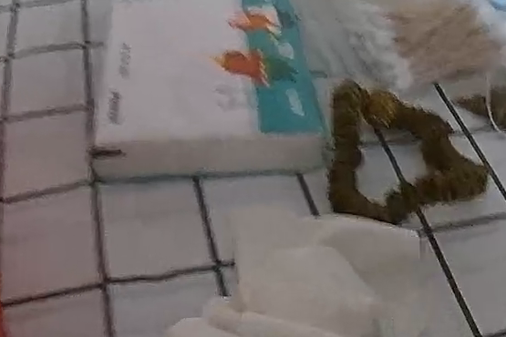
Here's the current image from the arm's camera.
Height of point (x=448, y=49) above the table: 15 mm.
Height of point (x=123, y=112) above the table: 20 mm.
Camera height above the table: 184 mm.
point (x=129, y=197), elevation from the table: 0 mm.
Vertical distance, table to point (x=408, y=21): 19 mm.
